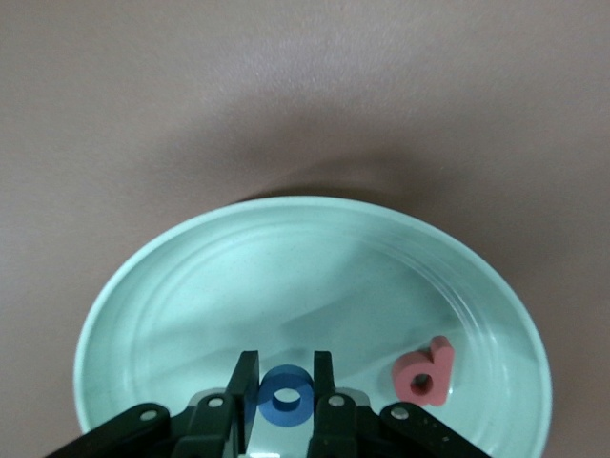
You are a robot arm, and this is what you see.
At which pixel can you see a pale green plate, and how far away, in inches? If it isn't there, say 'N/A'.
(315, 213), 5.3 inches
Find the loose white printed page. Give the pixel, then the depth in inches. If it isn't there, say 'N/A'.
N/A
